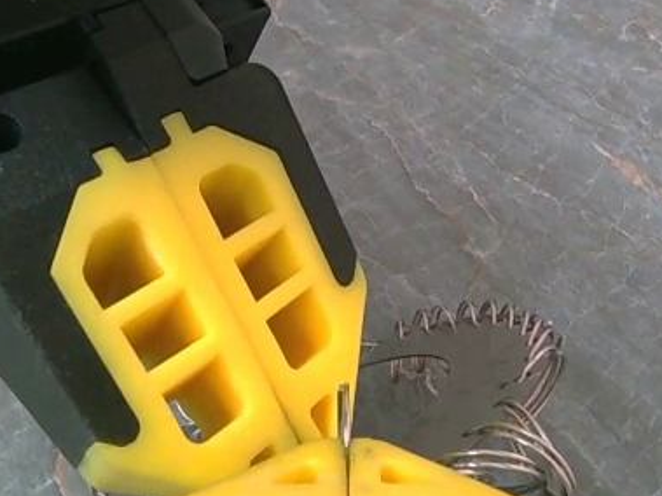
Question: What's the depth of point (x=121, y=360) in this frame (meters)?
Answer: Looks like 0.093 meters.

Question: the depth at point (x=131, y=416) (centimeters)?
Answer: I'd say 9.3 centimeters.

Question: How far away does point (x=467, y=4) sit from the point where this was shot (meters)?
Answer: 0.431 meters from the camera.

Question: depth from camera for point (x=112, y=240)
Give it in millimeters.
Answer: Somewhere near 97 millimeters.

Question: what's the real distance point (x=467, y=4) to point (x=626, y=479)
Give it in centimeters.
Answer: About 30.7 centimeters apart.

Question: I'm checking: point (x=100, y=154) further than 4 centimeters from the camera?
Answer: yes

